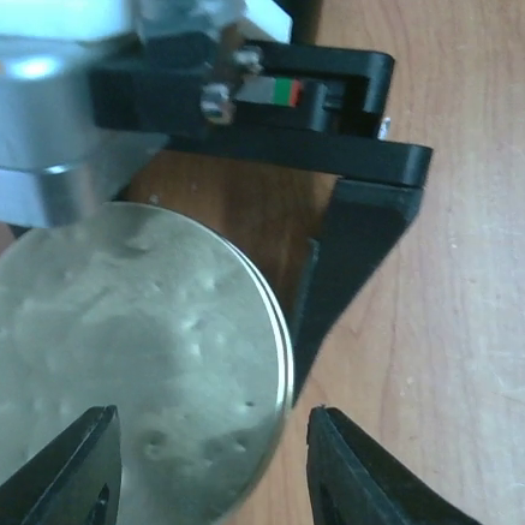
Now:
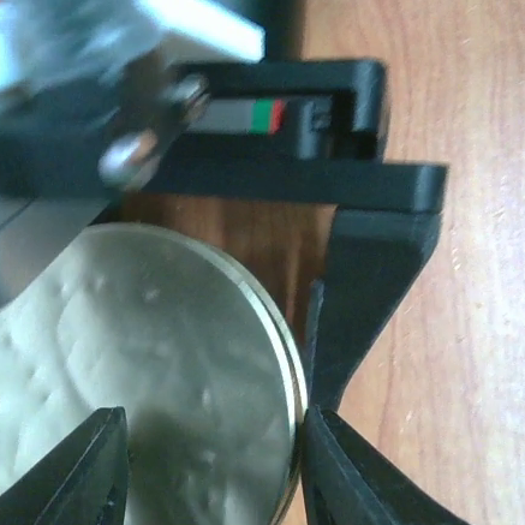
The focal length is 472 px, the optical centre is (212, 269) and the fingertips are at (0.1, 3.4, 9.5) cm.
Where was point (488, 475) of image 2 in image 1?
[481, 434]
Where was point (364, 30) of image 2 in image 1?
[370, 33]
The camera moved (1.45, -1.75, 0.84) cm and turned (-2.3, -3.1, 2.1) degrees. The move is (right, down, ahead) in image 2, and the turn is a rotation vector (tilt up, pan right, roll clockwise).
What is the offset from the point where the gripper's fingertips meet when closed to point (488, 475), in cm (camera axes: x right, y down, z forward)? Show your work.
Same point in image 1: (481, 434)
Lens distortion: small
With the camera's turn undone = (481, 434) rotated by (2.3, 3.1, -2.1) degrees = (518, 408)
Parallax in y = 408 − 475 = -67 px
Pixels from centre = 408 − 269 = 139 px
Depth = (focal length × move down − pixels from centre × move ahead) / parallax = (472 × (-1.75) − 139 × 0.84) / (-67) = (-826 − 116.76) / (-67) = -942.76 / (-67) = 14.1 cm
Right of the camera ≈ 8.4 cm
Down from the camera ≈ 6.2 cm
From the fingertips = (right, down, depth) − fingertips = (8.4, 6.2, 14.1) − (0.1, 3.4, 9.5) = (8.3, 2.8, 4.6) cm
Between the fingers? no
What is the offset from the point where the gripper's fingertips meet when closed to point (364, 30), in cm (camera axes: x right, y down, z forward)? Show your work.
Same point in image 1: (370, 33)
Lens distortion: small
With the camera's turn undone = (370, 33) rotated by (2.3, 3.1, -2.1) degrees = (393, -3)
Parallax in y = -3 − 30 = -33 px
Pixels from centre = -3 − 269 = -272 px
Depth = (focal length × move down − pixels from centre × move ahead) / parallax = (472 × (-1.75) − (-272) × 0.84) / (-33) = (-826 − (-228.48)) / (-33) = -597.52 / (-33) = 18.1 cm
Right of the camera ≈ 5.9 cm
Down from the camera ≈ -9.3 cm
From the fingertips = (right, down, depth) − fingertips = (5.9, -9.3, 18.1) − (0.1, 3.4, 9.5) = (5.8, -12.7, 8.6) cm
Between the fingers? no
